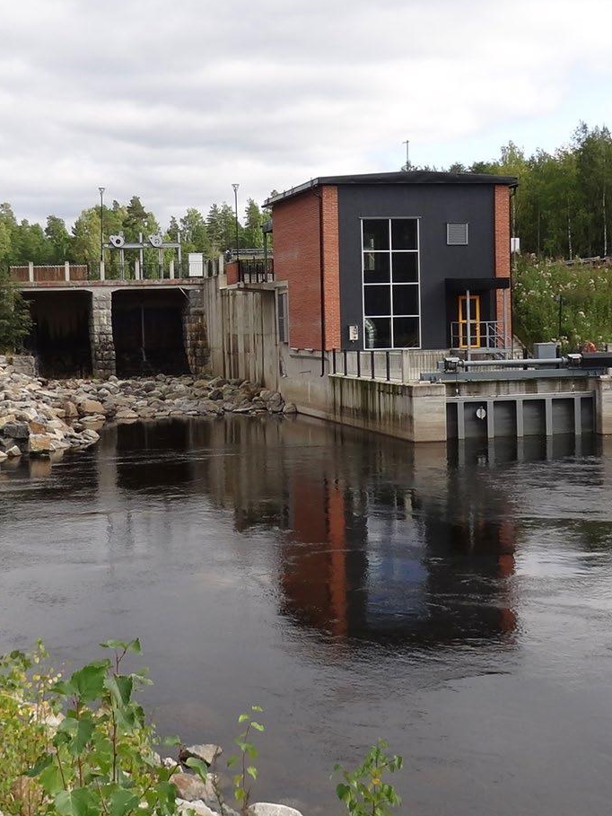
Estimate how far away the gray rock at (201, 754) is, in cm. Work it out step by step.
Edge pixels: (180, 749), (221, 754)
True size: about 38.3 cm
Apparent size = sqrt((221 - 180)^2 + (754 - 749)^2) = 41 px
Focal length: about 1050 px
Distance from the camera = focal length * true size / apparent size = 1050 * 38.3 / 41 = 980.9 cm
